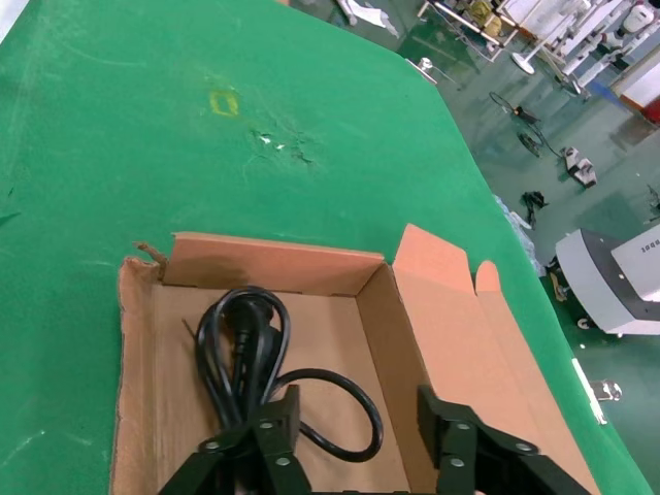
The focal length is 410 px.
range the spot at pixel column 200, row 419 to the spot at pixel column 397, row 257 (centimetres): 20.4
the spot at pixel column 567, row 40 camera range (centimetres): 503.2
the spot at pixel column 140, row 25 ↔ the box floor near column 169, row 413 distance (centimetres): 42.3
